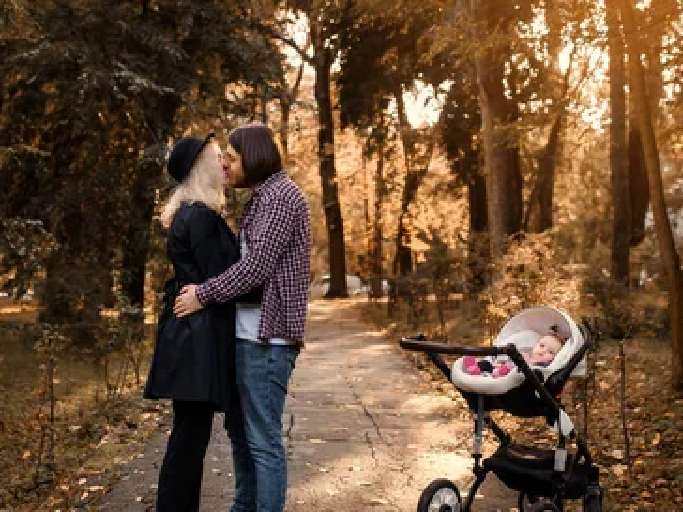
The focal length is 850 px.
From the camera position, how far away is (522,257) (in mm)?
11906

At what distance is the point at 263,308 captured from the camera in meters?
4.25

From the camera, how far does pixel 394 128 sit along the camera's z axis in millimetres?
28701

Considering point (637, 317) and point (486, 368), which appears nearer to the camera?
point (486, 368)

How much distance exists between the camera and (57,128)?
1742cm

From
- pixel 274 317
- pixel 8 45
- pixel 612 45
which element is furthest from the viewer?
pixel 8 45

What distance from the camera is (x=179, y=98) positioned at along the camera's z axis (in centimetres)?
1669

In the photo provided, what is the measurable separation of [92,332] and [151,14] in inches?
294

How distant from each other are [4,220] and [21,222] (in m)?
0.23

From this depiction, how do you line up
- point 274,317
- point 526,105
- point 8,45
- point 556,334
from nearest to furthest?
point 274,317
point 556,334
point 8,45
point 526,105

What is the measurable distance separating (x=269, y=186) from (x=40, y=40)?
1228cm

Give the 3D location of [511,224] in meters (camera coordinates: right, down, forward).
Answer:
(3.30, -0.62, 16.66)

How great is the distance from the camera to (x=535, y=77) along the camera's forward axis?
19877mm

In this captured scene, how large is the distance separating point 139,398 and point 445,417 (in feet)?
12.1

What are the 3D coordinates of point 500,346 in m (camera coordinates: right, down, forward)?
(0.89, 0.51, 4.81)

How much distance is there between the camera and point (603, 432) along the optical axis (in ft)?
26.5

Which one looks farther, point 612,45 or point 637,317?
point 637,317

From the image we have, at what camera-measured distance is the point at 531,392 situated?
4.76m

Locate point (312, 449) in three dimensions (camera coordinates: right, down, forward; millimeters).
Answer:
(-253, 1663, 7294)

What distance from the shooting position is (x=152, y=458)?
698cm

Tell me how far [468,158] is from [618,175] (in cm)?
587

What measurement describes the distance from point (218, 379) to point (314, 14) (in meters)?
12.0

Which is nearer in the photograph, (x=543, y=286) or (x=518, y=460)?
(x=518, y=460)
